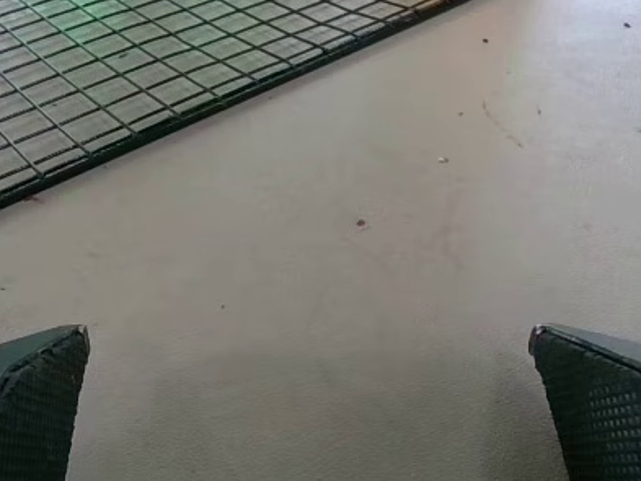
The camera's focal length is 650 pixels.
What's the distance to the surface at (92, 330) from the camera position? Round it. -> That's 12 centimetres.
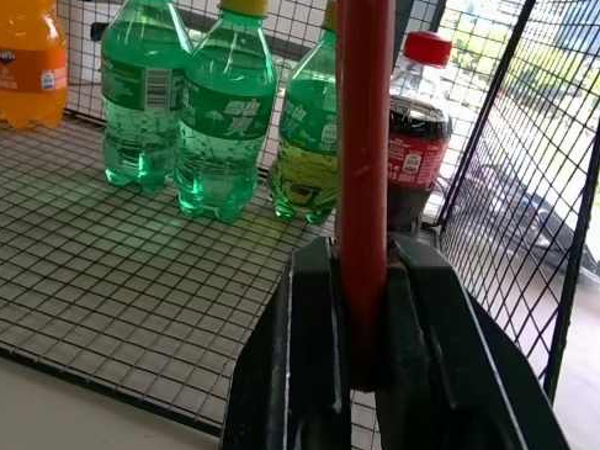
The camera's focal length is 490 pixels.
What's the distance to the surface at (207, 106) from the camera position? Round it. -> That's 31 centimetres.
